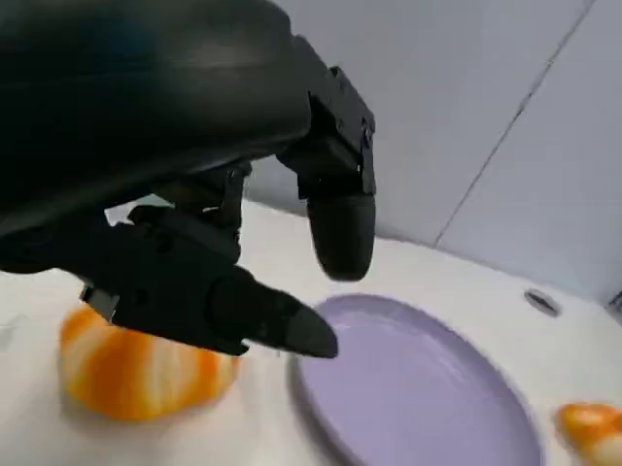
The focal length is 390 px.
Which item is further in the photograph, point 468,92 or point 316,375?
point 468,92

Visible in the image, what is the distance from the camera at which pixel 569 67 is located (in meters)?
0.486

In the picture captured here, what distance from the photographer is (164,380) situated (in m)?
0.220

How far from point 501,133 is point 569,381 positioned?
323 mm

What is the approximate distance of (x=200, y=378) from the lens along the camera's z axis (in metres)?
0.235

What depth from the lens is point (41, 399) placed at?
0.209m

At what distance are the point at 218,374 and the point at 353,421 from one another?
0.098 metres

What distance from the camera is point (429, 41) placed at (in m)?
0.463

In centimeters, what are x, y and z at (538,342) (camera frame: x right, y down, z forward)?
(26.3, 12.8, 44.8)

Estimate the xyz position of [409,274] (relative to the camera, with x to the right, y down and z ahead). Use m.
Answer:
(0.120, 0.051, 0.491)

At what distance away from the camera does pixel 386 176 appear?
0.554m

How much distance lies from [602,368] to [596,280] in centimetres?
28.0

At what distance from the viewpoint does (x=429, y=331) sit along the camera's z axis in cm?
37.3

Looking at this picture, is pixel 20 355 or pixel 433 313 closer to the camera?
pixel 20 355

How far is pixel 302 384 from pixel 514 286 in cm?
42.1

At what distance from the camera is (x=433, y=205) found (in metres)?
0.580

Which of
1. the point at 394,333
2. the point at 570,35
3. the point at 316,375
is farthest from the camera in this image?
the point at 570,35

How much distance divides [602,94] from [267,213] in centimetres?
47.6

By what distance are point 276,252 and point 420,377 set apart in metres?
0.193

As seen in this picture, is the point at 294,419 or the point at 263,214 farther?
the point at 263,214

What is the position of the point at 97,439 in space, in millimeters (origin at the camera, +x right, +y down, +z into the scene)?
(-116, 110, 201)

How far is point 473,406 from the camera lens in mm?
311

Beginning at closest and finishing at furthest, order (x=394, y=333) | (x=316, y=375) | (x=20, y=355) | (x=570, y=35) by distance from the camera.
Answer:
(x=20, y=355) < (x=316, y=375) < (x=394, y=333) < (x=570, y=35)
